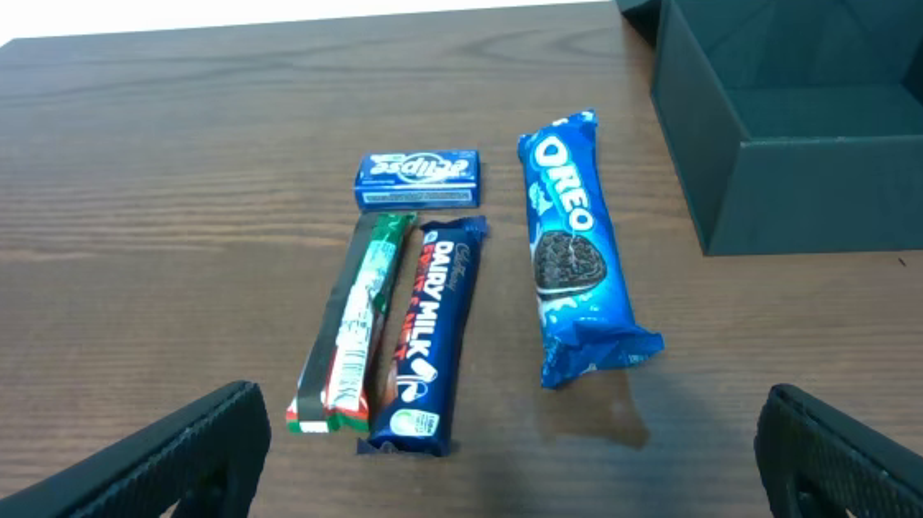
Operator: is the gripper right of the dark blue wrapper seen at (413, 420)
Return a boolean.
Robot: true
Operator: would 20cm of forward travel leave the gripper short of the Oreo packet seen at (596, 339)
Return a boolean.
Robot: false
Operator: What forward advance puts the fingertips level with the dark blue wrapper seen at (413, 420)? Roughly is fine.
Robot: Along the tool axis, the dark blue wrapper seen at (413, 420) sits beyond the tool tip by 0.09m.
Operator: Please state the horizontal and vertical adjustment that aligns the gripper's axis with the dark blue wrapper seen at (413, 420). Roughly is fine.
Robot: The alignment correction needed for the dark blue wrapper seen at (413, 420) in the gripper's frame is 0.04m to the left and 0.10m down.
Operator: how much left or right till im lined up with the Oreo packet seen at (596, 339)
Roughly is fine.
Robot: The lateral move that lines the hand up with the Oreo packet seen at (596, 339) is 0.04m to the right.
